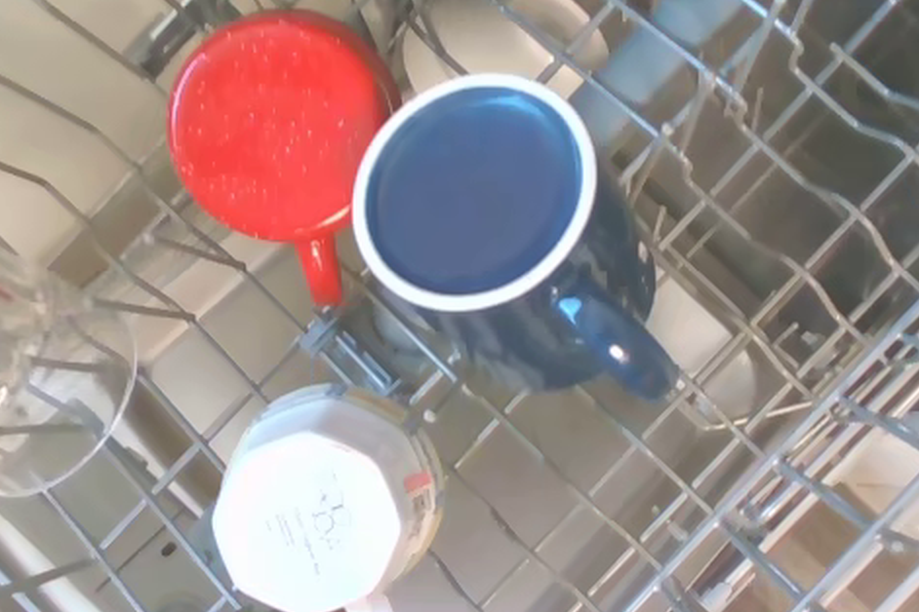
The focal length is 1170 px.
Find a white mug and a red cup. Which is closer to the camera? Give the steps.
White mug: at (326, 499), depth ≈ 37.6 cm
Red cup: at (274, 123), depth ≈ 41.6 cm
Comparison: 37.6 < 41.6
Answer: white mug
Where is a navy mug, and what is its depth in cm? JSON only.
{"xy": [500, 227], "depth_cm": 37.8}
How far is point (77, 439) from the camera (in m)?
0.456
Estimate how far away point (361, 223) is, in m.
0.387
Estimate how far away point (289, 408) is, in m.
0.421
